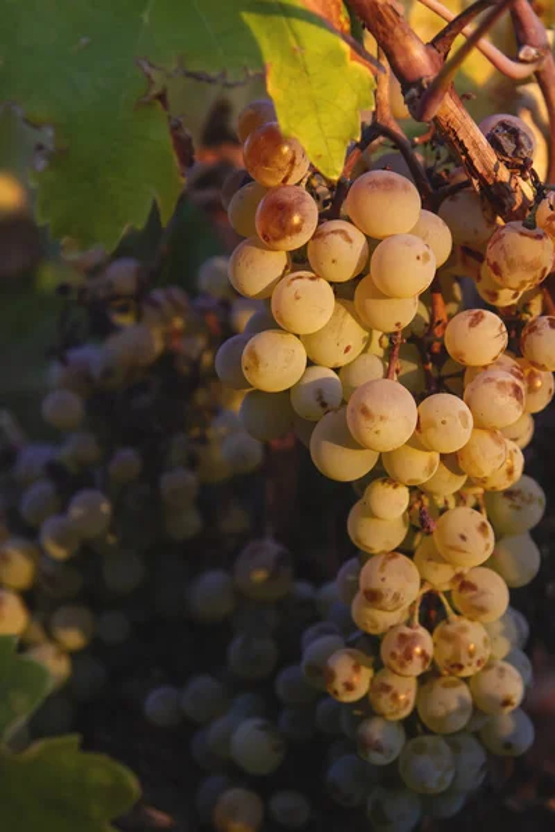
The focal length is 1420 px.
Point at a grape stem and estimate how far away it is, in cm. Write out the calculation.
Pixel: (394, 355)
Endpoints: (391, 380), (397, 330)
Size in the image = √((397 - 391)² + (380 - 330)²) = 50 px
Physical size ≈ 1.2 cm
Distance = focal length · physical size / size in the image = 1420 · 1.2 / 50 = 34.1 cm
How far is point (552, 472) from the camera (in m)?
0.434
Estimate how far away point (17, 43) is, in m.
0.345
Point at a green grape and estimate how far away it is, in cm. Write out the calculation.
Pixel: (339, 449)
Endpoints: (319, 420), (358, 477)
Size in the image = √((358 - 319)² + (477 - 420)²) = 69 px
Physical size ≈ 1.6 cm
Distance = focal length · physical size / size in the image = 1420 · 1.6 / 69 = 32.9 cm
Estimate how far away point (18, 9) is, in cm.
34.5
